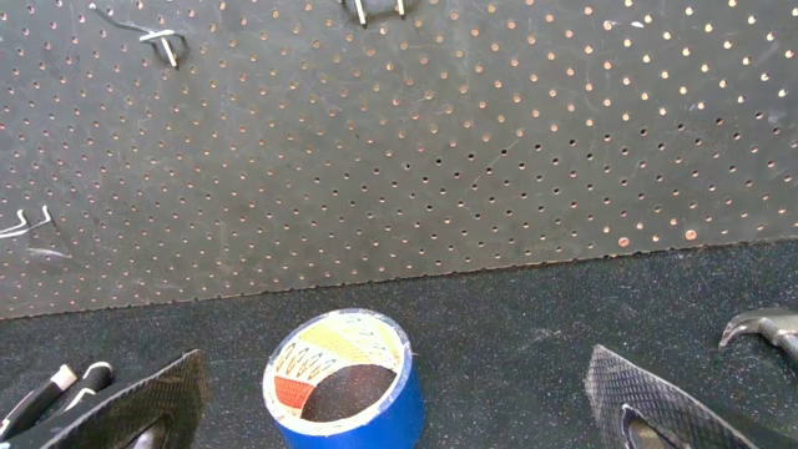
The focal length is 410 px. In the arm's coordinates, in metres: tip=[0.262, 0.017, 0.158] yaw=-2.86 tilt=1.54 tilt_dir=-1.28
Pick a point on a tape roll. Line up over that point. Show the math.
Tape roll: pixel (339, 376)
Where the gripper would land: below the image
Error right in the image ≈ -0.073 m
Error up in the image ≈ 0.127 m
Image right, in the arm's axes = (cos(yaw), sin(yaw)) = (cos(-2.86), sin(-2.86)) = (-0.961, -0.278)
Image up, in the arm's axes = (-sin(yaw), cos(yaw)) = (0.278, -0.961)
Move = error right · image right + error up · image up = -0.073 · (-0.961, -0.278) + 0.127 · (0.278, -0.961) = (0.105, -0.102) m
Target = tip + move = (0.262, 0.017) + (0.105, -0.102) = (0.367, -0.085) m
Length of the move = √(0.105² + (-0.102)²) = 0.146 m
Lined up already (within 0.02 m)? 0.146 ≥ 0.02, so no
